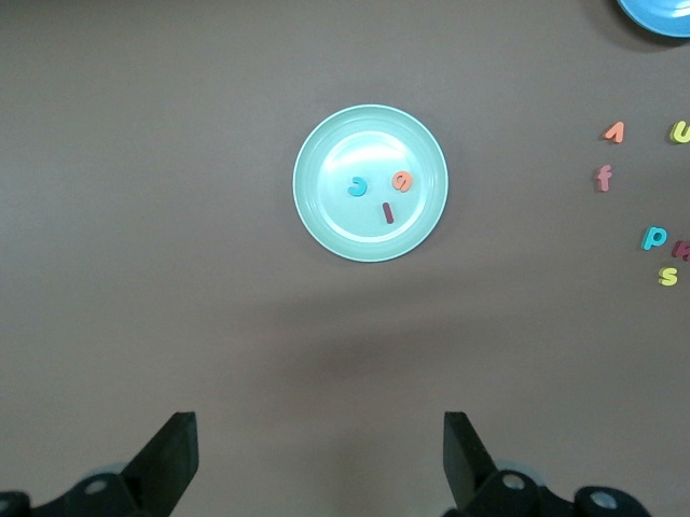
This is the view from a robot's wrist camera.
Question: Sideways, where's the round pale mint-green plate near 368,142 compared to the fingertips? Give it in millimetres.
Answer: Right: 35mm.

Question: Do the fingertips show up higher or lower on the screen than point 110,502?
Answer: Higher.

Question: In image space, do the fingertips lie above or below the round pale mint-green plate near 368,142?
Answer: Below.

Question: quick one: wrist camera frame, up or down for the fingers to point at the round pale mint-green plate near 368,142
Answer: Up.

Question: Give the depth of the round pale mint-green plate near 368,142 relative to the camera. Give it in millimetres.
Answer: ~541mm.

